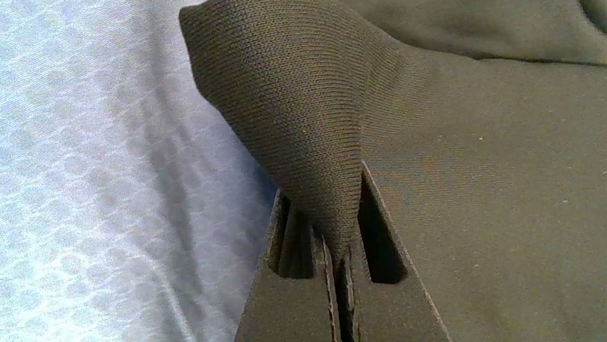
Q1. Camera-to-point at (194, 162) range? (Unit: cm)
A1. The camera sees the point at (194, 162) at a depth of 14.5 cm.

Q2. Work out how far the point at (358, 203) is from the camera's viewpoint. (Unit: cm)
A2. From the look of it, the point at (358, 203) is 9.7 cm from the camera.

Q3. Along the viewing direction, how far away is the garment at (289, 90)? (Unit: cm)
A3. From where the picture was taken, the garment at (289, 90) is about 8.7 cm away.

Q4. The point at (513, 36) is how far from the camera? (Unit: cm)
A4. From the lens, the point at (513, 36) is about 19.0 cm away.

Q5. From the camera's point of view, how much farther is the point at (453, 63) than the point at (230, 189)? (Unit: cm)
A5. Relative to the point at (230, 189), the point at (453, 63) is further back by 3.2 cm.

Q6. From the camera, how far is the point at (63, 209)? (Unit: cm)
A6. Seen from the camera, the point at (63, 209) lies at a depth of 13.5 cm.

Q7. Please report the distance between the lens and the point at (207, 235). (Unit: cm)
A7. The point at (207, 235) appears at a camera distance of 14.5 cm.

